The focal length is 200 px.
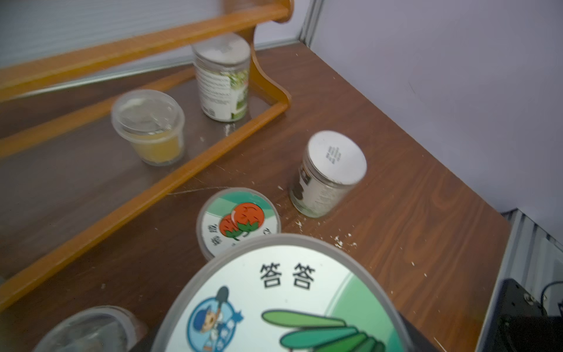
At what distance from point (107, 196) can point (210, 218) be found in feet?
0.576

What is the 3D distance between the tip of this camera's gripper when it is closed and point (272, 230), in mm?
110

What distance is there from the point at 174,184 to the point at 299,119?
0.278m

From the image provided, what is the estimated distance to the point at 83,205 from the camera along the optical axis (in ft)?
0.821

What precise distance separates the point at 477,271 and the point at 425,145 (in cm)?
29.9

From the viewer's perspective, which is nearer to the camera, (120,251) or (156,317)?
(156,317)

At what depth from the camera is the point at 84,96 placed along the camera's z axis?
13.07 inches

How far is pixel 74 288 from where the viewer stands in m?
0.212

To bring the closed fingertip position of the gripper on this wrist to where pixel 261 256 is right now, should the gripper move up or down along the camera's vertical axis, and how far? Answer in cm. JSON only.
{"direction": "up", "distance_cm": 2.3}

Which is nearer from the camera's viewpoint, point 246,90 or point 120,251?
point 120,251

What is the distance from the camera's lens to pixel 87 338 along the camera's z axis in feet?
0.505

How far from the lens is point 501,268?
0.370 m

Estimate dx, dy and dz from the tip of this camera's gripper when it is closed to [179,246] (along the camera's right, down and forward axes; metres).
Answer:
(-0.132, 0.021, 0.160)

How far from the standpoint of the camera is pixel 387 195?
0.387 m

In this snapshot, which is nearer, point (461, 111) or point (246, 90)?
point (246, 90)

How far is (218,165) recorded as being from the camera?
1.067 ft

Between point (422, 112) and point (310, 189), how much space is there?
0.431 m

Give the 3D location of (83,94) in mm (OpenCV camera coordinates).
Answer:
(-334, -147, 333)

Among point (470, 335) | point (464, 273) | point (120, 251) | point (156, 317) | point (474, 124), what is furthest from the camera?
point (474, 124)

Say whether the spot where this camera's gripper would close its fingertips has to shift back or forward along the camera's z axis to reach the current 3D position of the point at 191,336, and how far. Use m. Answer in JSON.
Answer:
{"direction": "back", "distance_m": 0.033}

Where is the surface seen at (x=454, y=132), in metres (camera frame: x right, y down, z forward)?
(0.411, -0.123, 0.469)

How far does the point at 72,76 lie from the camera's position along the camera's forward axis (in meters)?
0.155

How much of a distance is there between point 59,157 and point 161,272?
0.700ft

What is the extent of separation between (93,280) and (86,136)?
0.202 m

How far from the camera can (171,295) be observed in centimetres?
22.9

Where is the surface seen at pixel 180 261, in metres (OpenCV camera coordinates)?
(-0.127, 0.087, 0.248)

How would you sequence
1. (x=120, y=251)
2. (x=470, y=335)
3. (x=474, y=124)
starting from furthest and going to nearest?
(x=474, y=124) > (x=470, y=335) > (x=120, y=251)
